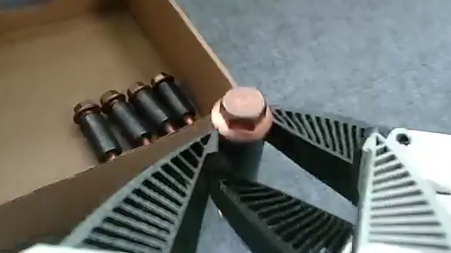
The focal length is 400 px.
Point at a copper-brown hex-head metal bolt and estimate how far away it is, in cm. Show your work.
Location: (240, 115)
Endpoints: (228, 164), (250, 87)
Span in pixels = √((250 − 228)² + (164 − 87)²) = 80 px
Physical span ≈ 2.5 cm
Depth = focal length × physical span / span in pixels = 400 × 2.5 / 80 = 12.5 cm
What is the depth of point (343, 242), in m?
0.113
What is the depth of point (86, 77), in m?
0.314
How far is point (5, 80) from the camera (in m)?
0.297
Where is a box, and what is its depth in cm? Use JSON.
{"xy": [92, 26], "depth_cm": 34.6}
